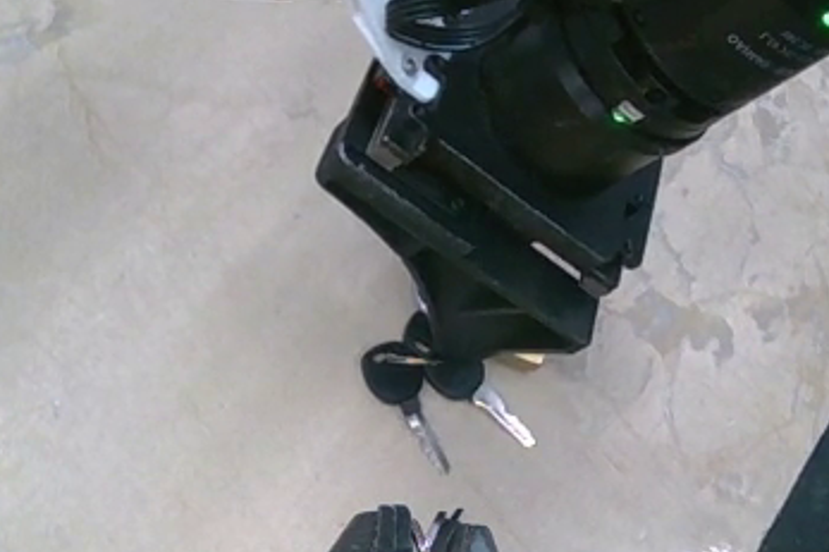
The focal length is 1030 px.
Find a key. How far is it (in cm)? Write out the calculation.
Location: (392, 381)
Endpoints: (378, 347), (448, 470)
Apparent size = sqrt((448 - 378)^2 + (470 - 347)^2) = 142 px
Actual size ≈ 5.3 cm
Depth = focal length * actual size / apparent size = 1030 * 5.3 / 142 = 38.4 cm
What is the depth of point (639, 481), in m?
0.41
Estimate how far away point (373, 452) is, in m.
0.38
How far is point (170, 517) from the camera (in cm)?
35.4
